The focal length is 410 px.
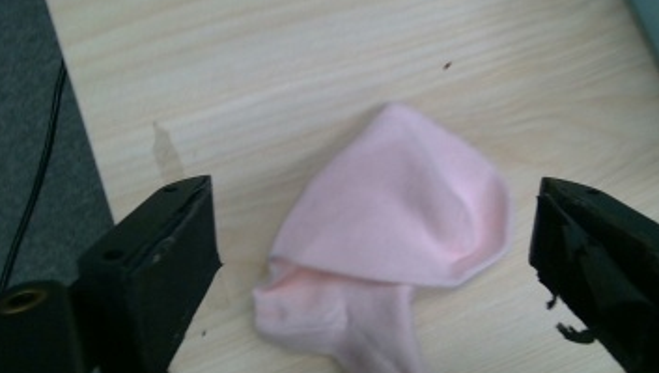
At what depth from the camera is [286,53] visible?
19.6cm

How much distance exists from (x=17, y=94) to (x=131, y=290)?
101.8 cm

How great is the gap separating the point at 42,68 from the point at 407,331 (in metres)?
0.985

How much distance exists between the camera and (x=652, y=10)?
193 mm

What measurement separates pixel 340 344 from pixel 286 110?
108 mm

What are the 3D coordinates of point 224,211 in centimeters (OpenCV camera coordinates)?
(-4.8, 1.1, 18.7)

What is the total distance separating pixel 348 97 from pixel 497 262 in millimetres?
106

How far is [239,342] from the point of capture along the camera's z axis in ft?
0.597

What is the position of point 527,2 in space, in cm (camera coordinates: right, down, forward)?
(10.3, -9.5, 20.4)

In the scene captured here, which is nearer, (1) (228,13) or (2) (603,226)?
(2) (603,226)

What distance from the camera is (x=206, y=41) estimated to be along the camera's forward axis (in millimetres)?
195

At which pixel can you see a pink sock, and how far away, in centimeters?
(389,250), 17.9 centimeters

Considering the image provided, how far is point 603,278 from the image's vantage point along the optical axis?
0.071 meters

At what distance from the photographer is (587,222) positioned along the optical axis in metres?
0.076

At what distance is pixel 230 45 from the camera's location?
196mm

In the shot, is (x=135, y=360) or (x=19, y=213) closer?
(x=135, y=360)

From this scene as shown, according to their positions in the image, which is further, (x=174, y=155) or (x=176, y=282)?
(x=174, y=155)

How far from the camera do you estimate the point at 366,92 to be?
7.71 inches
